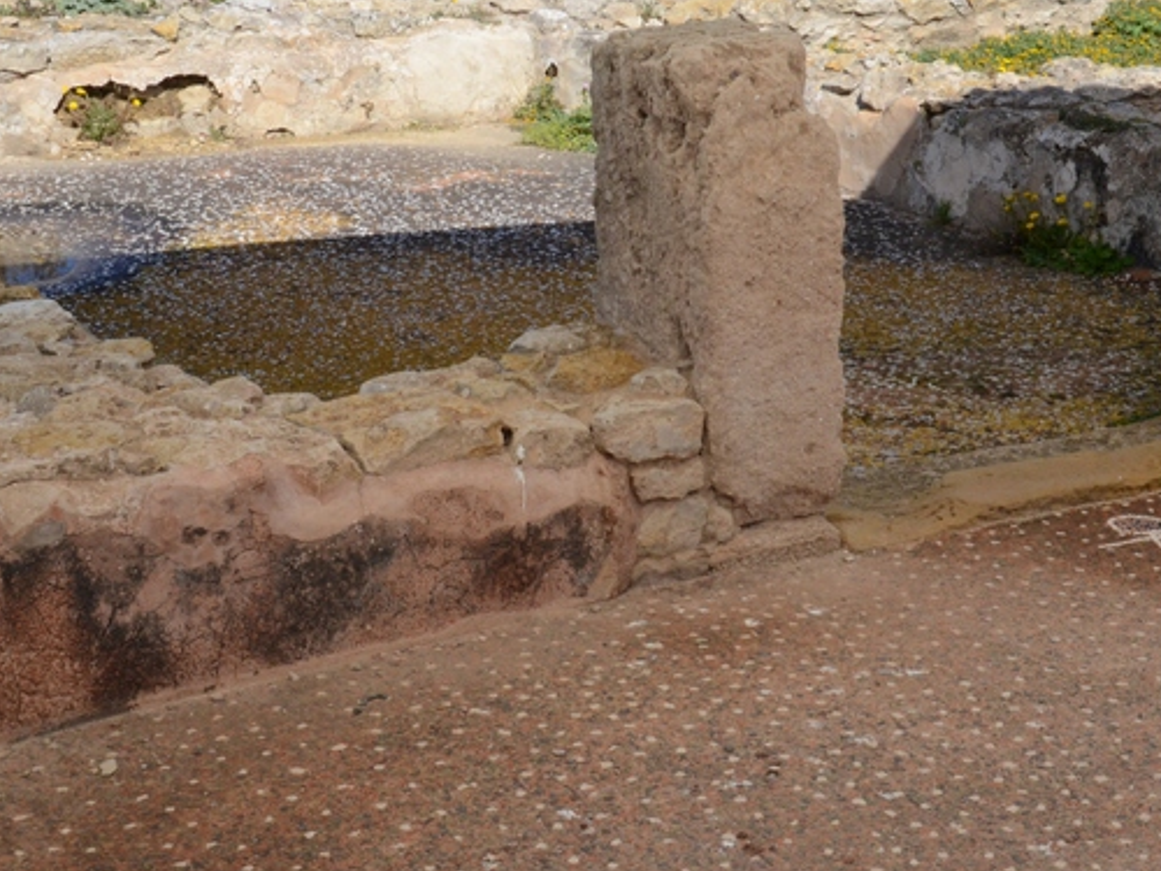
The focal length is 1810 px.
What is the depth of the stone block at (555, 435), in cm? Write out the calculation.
Opposite edges: (511, 445), (593, 445)
Physical span ≈ 20.3 cm
Span in the image = 593 - 511 = 82 px
Distance from the camera = focal length × physical span / span in the image = 1810 × 20.3 / 82 = 448.1 cm
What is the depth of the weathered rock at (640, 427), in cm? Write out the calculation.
Opposite edges: (591, 431), (703, 431)
Physical span ≈ 28.5 cm
Span in the image = 703 - 591 = 112 px
Distance from the camera = focal length × physical span / span in the image = 1810 × 28.5 / 112 = 460.6 cm
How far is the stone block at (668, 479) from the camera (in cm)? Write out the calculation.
Opposite edges: (630, 485), (706, 475)
Physical span ≈ 19.6 cm
Span in the image = √((706 - 630)² + (485 - 475)²) = 77 px
Distance from the camera = focal length × physical span / span in the image = 1810 × 19.6 / 77 = 460.7 cm
